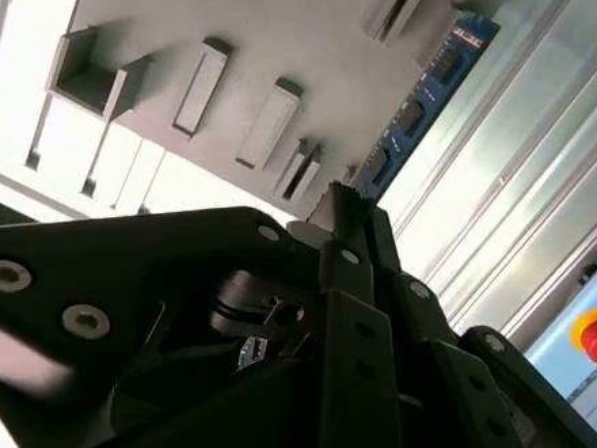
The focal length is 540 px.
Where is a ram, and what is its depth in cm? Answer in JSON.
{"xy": [425, 92], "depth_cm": 15.6}
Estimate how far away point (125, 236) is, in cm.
9.4
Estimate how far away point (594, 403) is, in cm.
40.2
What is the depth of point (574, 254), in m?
0.38
